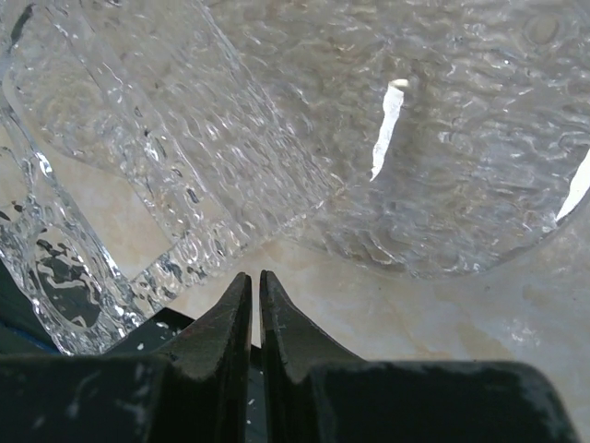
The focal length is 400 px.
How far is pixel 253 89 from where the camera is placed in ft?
0.580

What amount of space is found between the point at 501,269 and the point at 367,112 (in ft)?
0.264

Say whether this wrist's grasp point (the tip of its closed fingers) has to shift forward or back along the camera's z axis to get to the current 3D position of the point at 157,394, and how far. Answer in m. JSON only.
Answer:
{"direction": "back", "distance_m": 0.118}

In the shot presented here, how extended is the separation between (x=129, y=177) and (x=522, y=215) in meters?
0.186

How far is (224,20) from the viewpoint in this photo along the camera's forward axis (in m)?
0.174

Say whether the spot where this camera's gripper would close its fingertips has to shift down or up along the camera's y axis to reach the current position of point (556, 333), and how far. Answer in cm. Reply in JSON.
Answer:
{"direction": "down", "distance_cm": 2.1}

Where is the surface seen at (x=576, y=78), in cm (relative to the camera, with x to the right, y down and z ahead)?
(9.2, -4.7, 13.7)

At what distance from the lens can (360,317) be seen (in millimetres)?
184

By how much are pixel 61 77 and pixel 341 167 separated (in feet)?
0.551

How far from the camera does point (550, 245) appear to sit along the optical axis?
5.94 inches

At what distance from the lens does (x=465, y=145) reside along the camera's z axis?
0.153 metres

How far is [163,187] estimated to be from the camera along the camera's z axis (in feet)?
0.678

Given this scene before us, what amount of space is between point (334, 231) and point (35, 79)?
0.643 ft

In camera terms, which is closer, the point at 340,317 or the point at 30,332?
the point at 340,317

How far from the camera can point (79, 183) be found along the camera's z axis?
22.9 centimetres

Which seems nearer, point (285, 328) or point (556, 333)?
point (285, 328)

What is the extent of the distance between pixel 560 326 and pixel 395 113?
0.102m

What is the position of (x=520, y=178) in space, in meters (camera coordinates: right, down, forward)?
(0.081, -0.015, 0.149)

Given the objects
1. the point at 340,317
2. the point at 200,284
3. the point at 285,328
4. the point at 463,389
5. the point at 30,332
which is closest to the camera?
the point at 463,389

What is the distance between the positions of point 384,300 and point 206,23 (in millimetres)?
147

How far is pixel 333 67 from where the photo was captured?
16.3cm

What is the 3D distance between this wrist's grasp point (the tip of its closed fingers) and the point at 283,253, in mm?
44

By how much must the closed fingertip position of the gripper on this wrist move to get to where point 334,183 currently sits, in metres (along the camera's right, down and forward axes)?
(0.031, -0.038, 0.026)

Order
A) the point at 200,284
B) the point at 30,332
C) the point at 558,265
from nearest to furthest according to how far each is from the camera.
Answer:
the point at 558,265 → the point at 200,284 → the point at 30,332

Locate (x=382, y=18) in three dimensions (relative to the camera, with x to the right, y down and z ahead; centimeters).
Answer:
(3.3, -7.6, 15.3)

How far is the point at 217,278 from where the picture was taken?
20.9 cm
